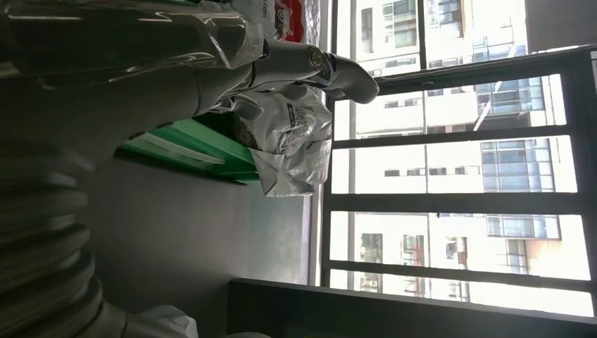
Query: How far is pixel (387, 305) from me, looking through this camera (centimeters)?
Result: 35.8 cm
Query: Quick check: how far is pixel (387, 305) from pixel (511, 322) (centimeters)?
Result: 12.2 cm
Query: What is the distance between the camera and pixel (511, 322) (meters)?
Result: 0.295 m
